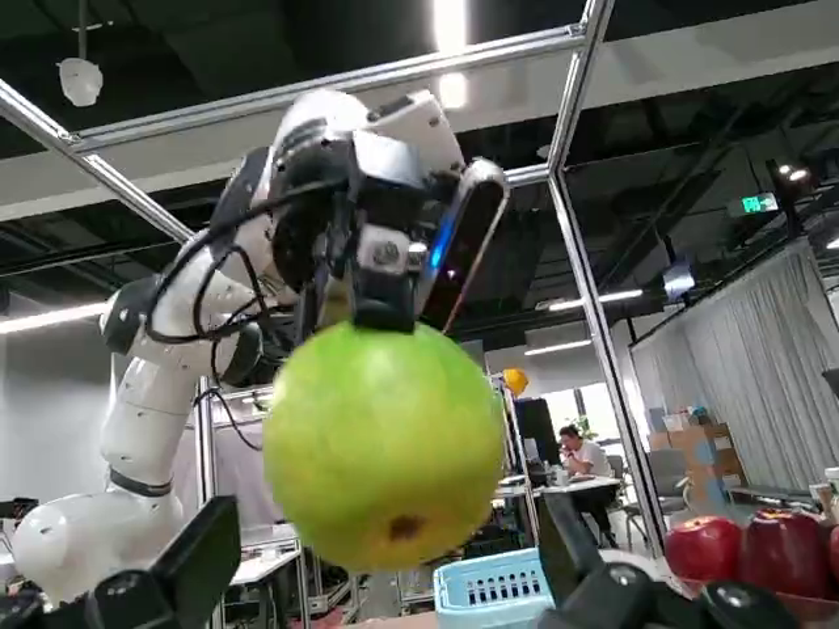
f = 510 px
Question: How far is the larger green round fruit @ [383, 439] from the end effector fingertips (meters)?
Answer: About 0.019 m straight-line.

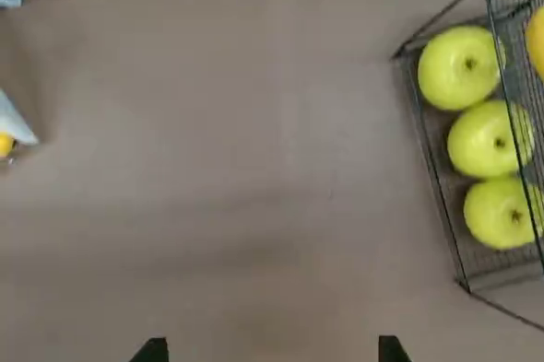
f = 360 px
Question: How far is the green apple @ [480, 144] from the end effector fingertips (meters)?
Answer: About 0.450 m straight-line.

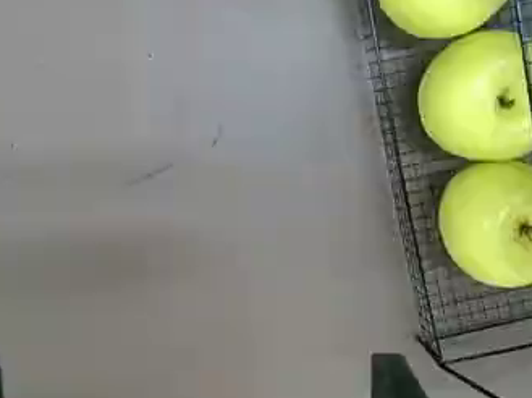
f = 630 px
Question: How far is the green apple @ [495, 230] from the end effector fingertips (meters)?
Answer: About 0.417 m straight-line.

